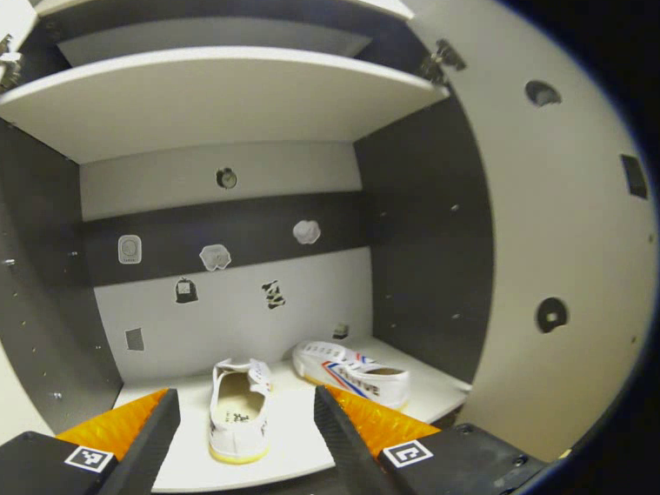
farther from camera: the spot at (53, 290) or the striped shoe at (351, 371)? The striped shoe at (351, 371)
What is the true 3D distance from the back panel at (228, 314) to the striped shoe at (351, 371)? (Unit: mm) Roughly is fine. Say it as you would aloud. Two hundred twenty-two millimetres
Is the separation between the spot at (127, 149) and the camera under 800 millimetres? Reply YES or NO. YES
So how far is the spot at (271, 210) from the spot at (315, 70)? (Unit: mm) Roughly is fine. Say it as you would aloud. Two hundred sixty-four millimetres
